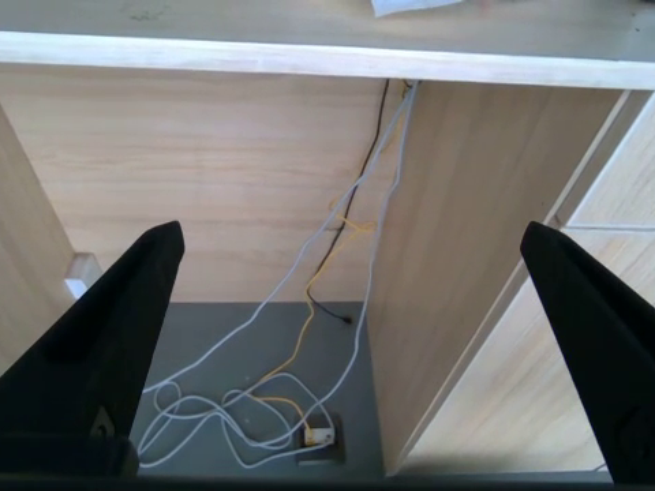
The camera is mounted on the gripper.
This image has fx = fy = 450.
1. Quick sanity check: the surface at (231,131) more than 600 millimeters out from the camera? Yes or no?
Yes.
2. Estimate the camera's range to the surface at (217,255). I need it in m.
Approximately 1.122 meters.
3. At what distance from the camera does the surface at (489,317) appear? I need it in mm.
Approximately 521 millimeters.
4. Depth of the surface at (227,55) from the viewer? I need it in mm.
Approximately 251 millimeters.
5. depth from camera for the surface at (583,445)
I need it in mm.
Approximately 822 millimeters.
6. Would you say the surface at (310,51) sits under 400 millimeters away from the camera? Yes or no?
Yes.
